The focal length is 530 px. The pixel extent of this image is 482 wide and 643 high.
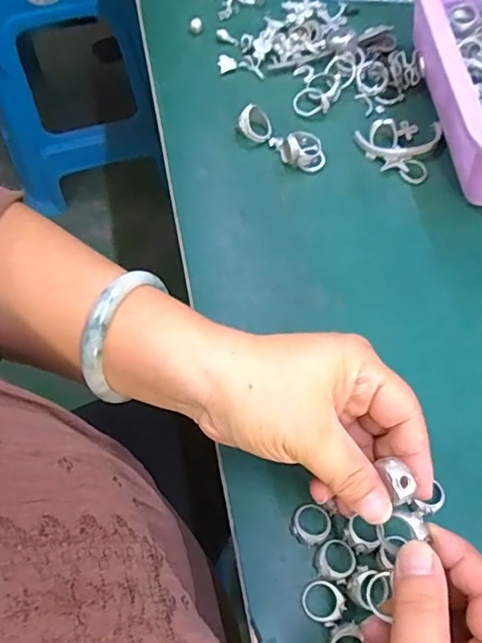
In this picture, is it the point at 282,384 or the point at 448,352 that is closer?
the point at 282,384

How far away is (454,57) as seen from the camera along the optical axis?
1.117 ft

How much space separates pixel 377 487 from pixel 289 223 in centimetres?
21.4

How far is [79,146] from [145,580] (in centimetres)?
106.3

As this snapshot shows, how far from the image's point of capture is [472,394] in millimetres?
337

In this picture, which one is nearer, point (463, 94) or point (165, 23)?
point (463, 94)

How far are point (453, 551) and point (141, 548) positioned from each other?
5.23 inches

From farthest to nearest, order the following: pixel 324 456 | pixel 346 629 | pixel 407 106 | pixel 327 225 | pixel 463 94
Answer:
pixel 407 106
pixel 327 225
pixel 463 94
pixel 346 629
pixel 324 456

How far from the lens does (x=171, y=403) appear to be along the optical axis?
25.9 cm

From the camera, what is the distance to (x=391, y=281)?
371mm

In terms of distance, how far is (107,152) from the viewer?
3.750 feet

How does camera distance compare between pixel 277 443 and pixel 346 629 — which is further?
pixel 346 629

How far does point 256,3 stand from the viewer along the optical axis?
1.526 ft

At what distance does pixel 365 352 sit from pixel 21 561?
0.531 feet

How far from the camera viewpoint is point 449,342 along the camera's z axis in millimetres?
351

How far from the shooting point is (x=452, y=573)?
216mm

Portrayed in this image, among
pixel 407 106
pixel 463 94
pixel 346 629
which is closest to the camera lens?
pixel 346 629

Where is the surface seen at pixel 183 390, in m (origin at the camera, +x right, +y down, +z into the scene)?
(-0.027, 0.032, 0.244)

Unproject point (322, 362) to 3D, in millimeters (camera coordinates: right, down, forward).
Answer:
(36, 19, 235)

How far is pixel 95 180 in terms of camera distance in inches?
46.09

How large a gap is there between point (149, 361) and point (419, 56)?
33.1 centimetres

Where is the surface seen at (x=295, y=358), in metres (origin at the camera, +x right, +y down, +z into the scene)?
(0.024, 0.017, 0.235)

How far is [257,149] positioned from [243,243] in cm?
8.0
